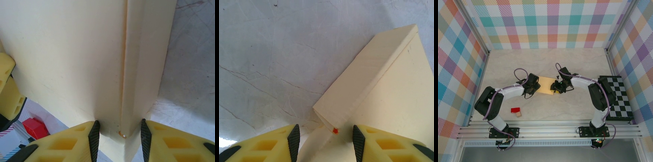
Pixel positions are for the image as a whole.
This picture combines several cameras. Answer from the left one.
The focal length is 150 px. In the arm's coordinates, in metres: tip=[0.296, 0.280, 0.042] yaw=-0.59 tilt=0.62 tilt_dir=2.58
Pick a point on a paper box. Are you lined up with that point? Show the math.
Paper box: pixel (141, 57)
Going straight down, the gripper lands at: (119, 128)
Gap right in the picture: about 0.011 m
Gap up in the picture: about 0.050 m
Picture right, in the arm's axes = (cos(yaw), sin(yaw)) = (cos(-0.59), sin(-0.59)) = (0.831, -0.556)
Picture up, in the arm's axes = (-sin(yaw), cos(yaw)) = (0.556, 0.831)
Move = gap right * picture right + gap up * picture up = 0.011 * (0.831, -0.556) + 0.050 * (0.556, 0.831) = (0.037, 0.035) m
New position = tip + move = (0.296, 0.280) + (0.037, 0.035) = (0.333, 0.315) m
Distance to move = sqrt(0.037^2 + 0.035^2) = 0.051 m
Lined up (within 0.02 m)? 0.051 >= 0.02, so no
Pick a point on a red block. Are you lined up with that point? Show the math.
Red block: pixel (34, 127)
Going straight down, the gripper lands at: (119, 128)
Gap right in the picture: about -0.230 m
Gap up in the picture: about -0.161 m
Picture right, in the arm's axes = (cos(yaw), sin(yaw)) = (cos(-0.59), sin(-0.59)) = (0.831, -0.556)
Picture up, in the arm's axes = (-sin(yaw), cos(yaw)) = (0.556, 0.831)
Move = gap right * picture right + gap up * picture up = -0.230 * (0.831, -0.556) + (-0.161) * (0.556, 0.831) = (-0.281, -0.006) m
New position = tip + move = (0.296, 0.280) + (-0.281, -0.006) = (0.015, 0.274) m
Distance to move = sqrt((-0.281)^2 + (-0.006)^2) = 0.281 m
Lined up (within 0.02 m)? 0.281 >= 0.02, so no
